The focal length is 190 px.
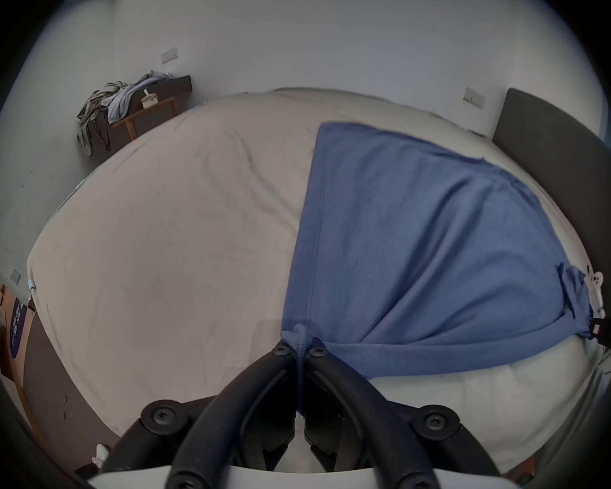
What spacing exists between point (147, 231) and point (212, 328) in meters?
0.155

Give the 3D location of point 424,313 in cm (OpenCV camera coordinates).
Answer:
(9.8, 5.6, 13.3)

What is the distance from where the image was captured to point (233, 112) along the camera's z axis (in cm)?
55.2

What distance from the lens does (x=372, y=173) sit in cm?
25.3

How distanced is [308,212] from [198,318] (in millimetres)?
142

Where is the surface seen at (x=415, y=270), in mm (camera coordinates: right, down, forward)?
(100, 23, 158)

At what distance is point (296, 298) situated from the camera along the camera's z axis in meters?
0.141

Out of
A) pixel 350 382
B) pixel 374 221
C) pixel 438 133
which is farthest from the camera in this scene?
pixel 438 133

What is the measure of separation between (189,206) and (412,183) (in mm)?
299

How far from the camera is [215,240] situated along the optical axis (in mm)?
174

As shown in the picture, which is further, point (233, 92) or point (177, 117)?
point (233, 92)

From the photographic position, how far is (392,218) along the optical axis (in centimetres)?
19.6

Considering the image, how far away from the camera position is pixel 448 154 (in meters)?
0.346

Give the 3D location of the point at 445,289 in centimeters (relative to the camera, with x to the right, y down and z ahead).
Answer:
(12.7, 3.9, 14.4)

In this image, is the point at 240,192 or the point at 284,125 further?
the point at 284,125

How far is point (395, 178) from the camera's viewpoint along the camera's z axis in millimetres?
248

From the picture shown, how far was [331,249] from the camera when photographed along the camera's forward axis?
0.169 meters

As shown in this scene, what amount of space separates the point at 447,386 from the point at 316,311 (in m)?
0.127

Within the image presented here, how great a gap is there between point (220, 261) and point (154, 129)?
0.916 meters

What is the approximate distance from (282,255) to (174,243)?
116 mm

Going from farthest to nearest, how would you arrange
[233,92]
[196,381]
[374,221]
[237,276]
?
[233,92] > [374,221] > [237,276] > [196,381]

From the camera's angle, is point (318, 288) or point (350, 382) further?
point (318, 288)

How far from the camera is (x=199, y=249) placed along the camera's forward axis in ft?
0.547
